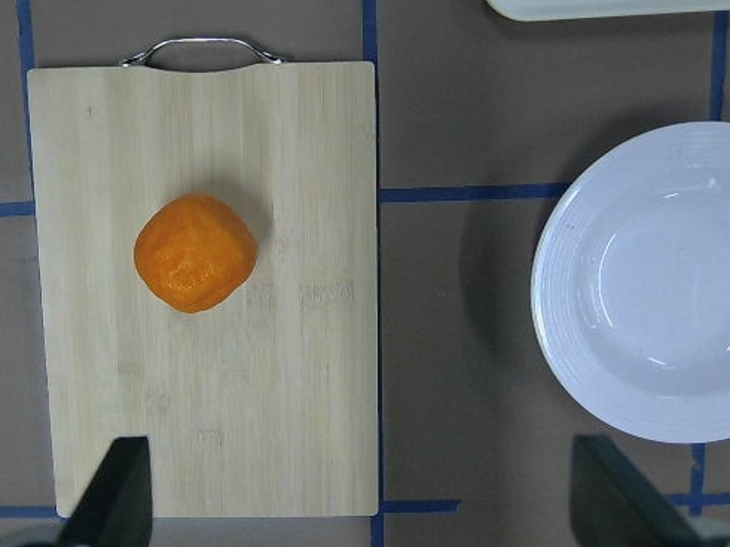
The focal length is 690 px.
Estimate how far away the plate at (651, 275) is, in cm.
47.5
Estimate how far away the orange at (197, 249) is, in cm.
44.6
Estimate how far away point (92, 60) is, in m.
0.491
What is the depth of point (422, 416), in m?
0.515
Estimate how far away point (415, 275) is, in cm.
50.3
